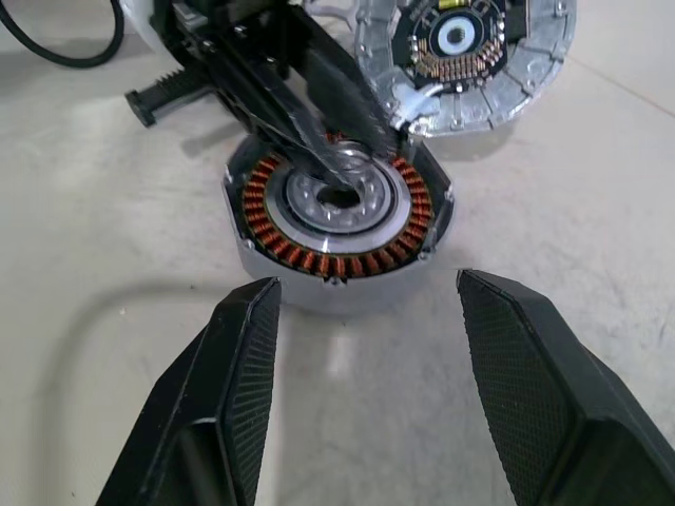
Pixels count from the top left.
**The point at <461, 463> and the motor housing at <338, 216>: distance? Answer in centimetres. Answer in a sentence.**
The distance from the point at <461, 463> to the motor housing at <338, 216> is 8.2 centimetres.

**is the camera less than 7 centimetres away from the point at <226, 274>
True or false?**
False.

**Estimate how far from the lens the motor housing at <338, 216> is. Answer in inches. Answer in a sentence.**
The motor housing at <338, 216> sits 5.4 inches from the camera.

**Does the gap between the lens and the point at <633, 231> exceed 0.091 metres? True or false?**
True.

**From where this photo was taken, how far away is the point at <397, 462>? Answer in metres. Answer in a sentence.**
From where the picture was taken, the point at <397, 462> is about 0.115 metres away.

